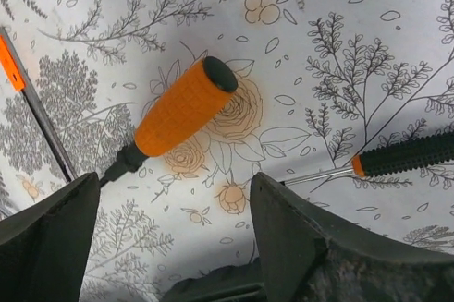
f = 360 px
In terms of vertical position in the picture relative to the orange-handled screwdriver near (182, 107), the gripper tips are further down.
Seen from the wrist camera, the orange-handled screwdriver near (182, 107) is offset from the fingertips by 4 mm to the right.
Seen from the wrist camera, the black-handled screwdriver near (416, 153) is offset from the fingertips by 104 mm to the right.
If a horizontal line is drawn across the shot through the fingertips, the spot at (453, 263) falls below it.
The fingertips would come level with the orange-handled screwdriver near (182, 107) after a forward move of 42 mm.
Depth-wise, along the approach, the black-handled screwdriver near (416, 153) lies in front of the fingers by 12 mm.
